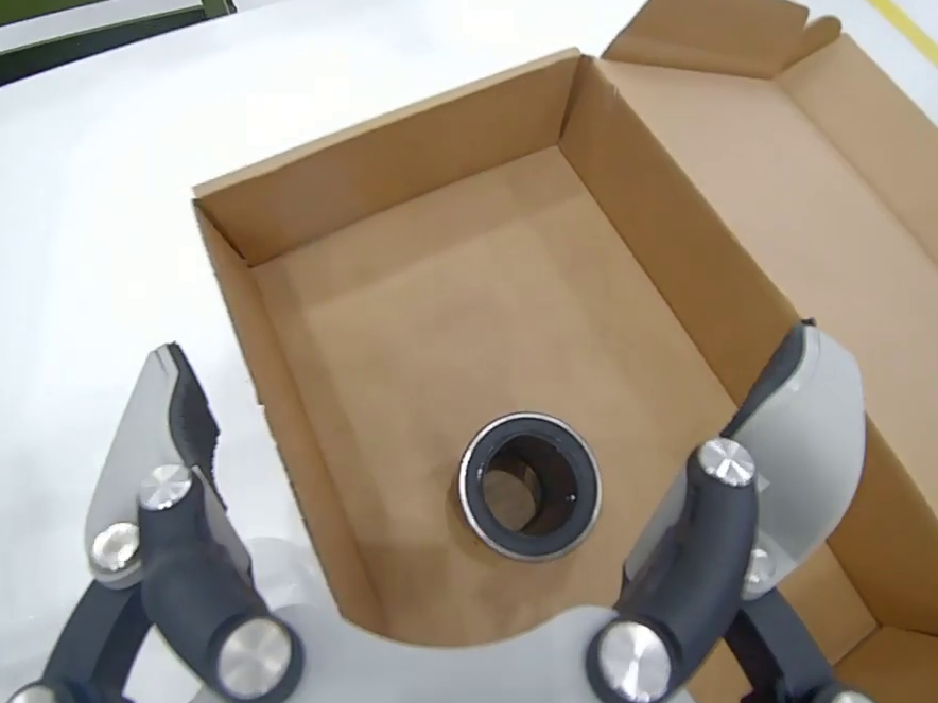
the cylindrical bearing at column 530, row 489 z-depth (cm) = 23.5
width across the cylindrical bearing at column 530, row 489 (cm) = 5.0
